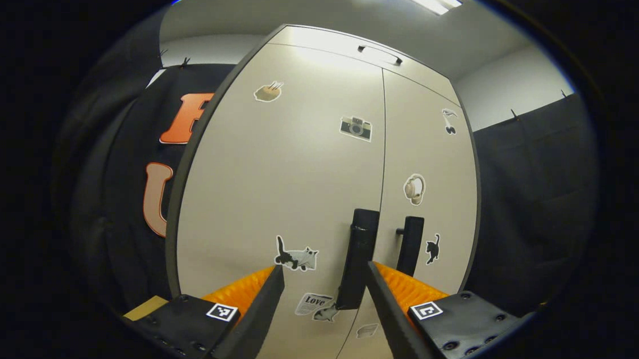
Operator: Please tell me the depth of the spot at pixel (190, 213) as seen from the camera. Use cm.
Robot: 17.7cm
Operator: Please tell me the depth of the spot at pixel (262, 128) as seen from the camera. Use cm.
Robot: 21.9cm
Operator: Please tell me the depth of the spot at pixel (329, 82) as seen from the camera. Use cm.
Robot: 25.8cm
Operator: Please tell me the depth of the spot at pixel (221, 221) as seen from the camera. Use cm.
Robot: 18.5cm
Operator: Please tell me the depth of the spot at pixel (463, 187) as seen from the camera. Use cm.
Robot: 27.7cm
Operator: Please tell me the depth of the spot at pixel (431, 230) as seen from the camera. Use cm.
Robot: 24.2cm
